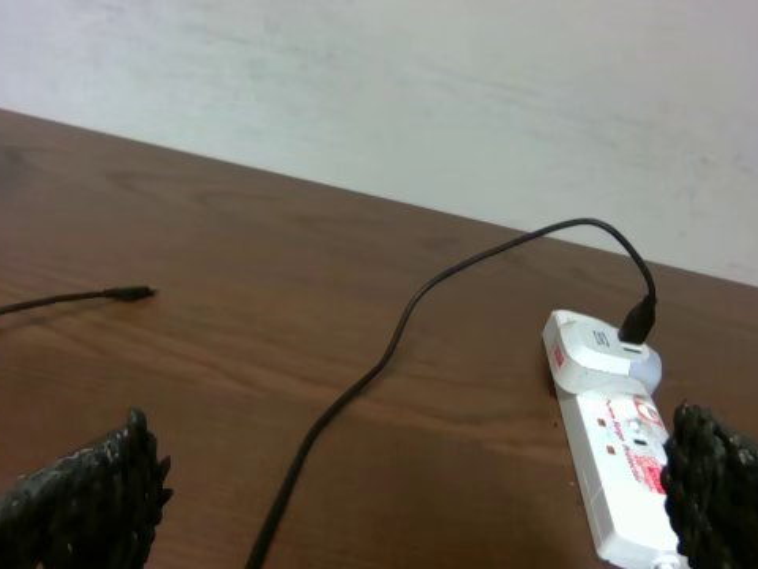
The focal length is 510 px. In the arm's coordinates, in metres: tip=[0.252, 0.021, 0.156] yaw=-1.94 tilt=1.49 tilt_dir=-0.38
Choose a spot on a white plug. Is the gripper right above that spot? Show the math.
White plug: at (607, 370)
Where the gripper would land: below the image
Gap right in the image ≈ 0.156 m
Gap up in the image ≈ 0.203 m
Image right, in the arm's axes = (cos(yaw), sin(yaw)) = (cos(-1.94), sin(-1.94)) = (-0.361, -0.933)
Image up, in the arm's axes = (-sin(yaw), cos(yaw)) = (0.933, -0.361)
Move = gap right × image right + gap up × image up = 0.156 × (-0.361, -0.933) + 0.203 × (0.933, -0.361) = (0.133, -0.219) m
Target = tip + move = (0.252, 0.021) + (0.133, -0.219) = (0.385, -0.198) m
Distance to move = √(0.133² + (-0.219)²) = 0.256 m
Lined up (within 0.02 m)? 0.256 ≥ 0.02, so no
